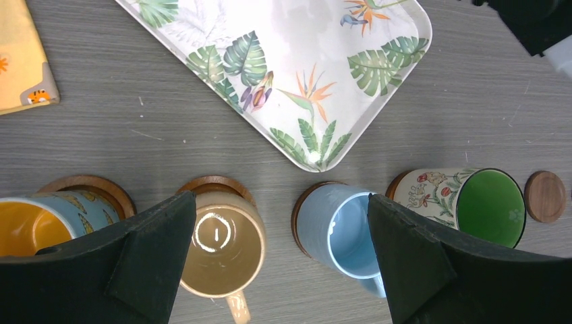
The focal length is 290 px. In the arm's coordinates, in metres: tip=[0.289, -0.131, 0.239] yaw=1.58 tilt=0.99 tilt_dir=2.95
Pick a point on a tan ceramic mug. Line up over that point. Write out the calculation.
Tan ceramic mug: pixel (227, 250)
Where the gripper would land: (240, 194)
Error right in the image ≈ -0.009 m
Error up in the image ≈ -0.062 m
Image right, in the arm's axes = (cos(yaw), sin(yaw)) = (cos(1.58), sin(1.58)) = (-0.009, 1.000)
Image up, in the arm's axes = (-sin(yaw), cos(yaw)) = (-1.000, -0.009)
Move = error right × image right + error up × image up = -0.009 × (-0.009, 1.000) + (-0.062) × (-1.000, -0.009) = (0.062, -0.008) m
Target = tip + move = (0.289, -0.131) + (0.062, -0.008) = (0.351, -0.139) m
Distance to move = √(0.062² + (-0.008)²) = 0.063 m
Lined up before moving (within 0.02 m)? 0.063 ≥ 0.02, so no
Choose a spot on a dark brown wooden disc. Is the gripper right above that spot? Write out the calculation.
Dark brown wooden disc: pixel (207, 183)
Where the gripper would land: (240, 194)
Error right in the image ≈ -0.031 m
Error up in the image ≈ 0.012 m
Image right, in the arm's axes = (cos(yaw), sin(yaw)) = (cos(1.58), sin(1.58)) = (-0.009, 1.000)
Image up, in the arm's axes = (-sin(yaw), cos(yaw)) = (-1.000, -0.009)
Move = error right × image right + error up × image up = -0.031 × (-0.009, 1.000) + 0.012 × (-1.000, -0.009) = (-0.012, -0.031) m
Target = tip + move = (0.289, -0.131) + (-0.012, -0.031) = (0.277, -0.162) m
Distance to move = √((-0.012)² + (-0.031)²) = 0.033 m
Lined up (within 0.02 m)? 0.033 ≥ 0.02, so no
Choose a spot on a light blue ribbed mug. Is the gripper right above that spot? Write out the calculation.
Light blue ribbed mug: pixel (336, 207)
Where the gripper would land: (240, 194)
Error right in the image ≈ 0.095 m
Error up in the image ≈ -0.013 m
Image right, in the arm's axes = (cos(yaw), sin(yaw)) = (cos(1.58), sin(1.58)) = (-0.009, 1.000)
Image up, in the arm's axes = (-sin(yaw), cos(yaw)) = (-1.000, -0.009)
Move = error right × image right + error up × image up = 0.095 × (-0.009, 1.000) + (-0.013) × (-1.000, -0.009) = (0.012, 0.095) m
Target = tip + move = (0.289, -0.131) + (0.012, 0.095) = (0.301, -0.036) m
Distance to move = √(0.012² + 0.095²) = 0.096 m
Lined up (within 0.02 m)? 0.096 ≥ 0.02, so no
